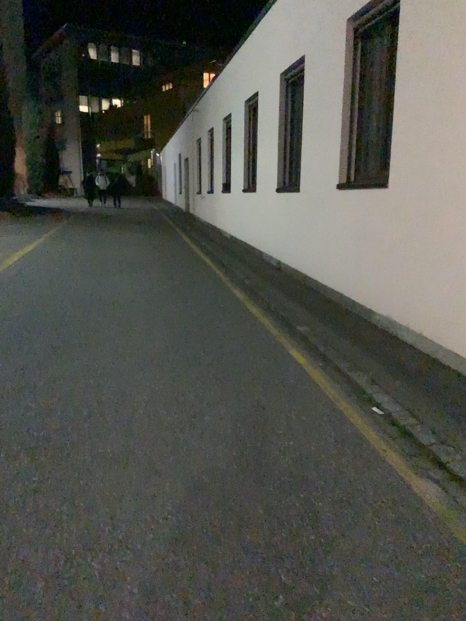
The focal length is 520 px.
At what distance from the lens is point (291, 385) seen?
3.69 meters

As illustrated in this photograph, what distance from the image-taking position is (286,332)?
490 cm

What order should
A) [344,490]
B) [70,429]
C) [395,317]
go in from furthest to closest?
1. [395,317]
2. [70,429]
3. [344,490]

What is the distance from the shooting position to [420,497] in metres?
2.41

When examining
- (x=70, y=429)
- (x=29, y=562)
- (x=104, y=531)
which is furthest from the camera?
(x=70, y=429)

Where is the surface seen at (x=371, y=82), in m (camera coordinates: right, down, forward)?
(1.33, -2.12, 4.96)

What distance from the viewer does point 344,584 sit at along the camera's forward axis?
187 cm

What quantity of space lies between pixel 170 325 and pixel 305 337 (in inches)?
51.3

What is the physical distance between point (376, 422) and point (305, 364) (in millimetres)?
1026

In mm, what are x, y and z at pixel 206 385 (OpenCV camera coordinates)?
(-180, 575, 3629)

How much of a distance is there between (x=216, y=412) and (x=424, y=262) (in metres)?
2.13

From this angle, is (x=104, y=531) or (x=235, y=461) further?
(x=235, y=461)

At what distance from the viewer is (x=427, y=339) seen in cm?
418

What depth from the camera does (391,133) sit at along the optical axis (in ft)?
15.0

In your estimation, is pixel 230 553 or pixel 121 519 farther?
pixel 121 519

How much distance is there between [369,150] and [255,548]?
403cm

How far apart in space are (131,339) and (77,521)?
2.47 m

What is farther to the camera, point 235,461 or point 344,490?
point 235,461

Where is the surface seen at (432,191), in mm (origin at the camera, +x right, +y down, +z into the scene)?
(1543, -864, 3998)

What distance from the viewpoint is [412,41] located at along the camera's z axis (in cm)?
419

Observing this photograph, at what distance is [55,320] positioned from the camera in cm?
499

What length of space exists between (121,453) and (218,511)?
683 mm

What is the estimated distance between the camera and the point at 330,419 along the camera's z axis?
125 inches
